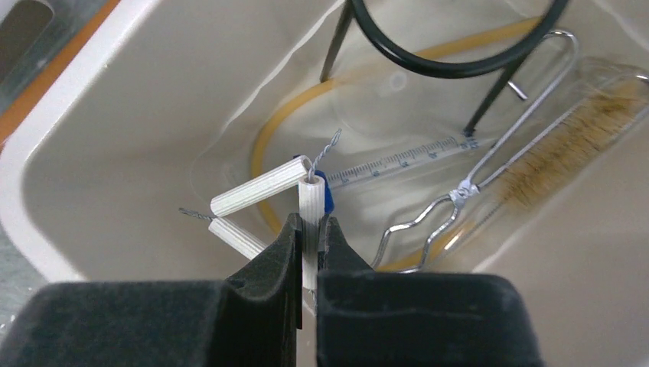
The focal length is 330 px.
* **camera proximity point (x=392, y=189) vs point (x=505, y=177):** Point (x=505, y=177).
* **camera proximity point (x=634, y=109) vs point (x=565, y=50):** Point (x=634, y=109).
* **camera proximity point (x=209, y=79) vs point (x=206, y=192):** Point (x=209, y=79).
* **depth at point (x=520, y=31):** 9 inches.
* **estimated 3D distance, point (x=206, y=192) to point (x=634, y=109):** 10 inches.
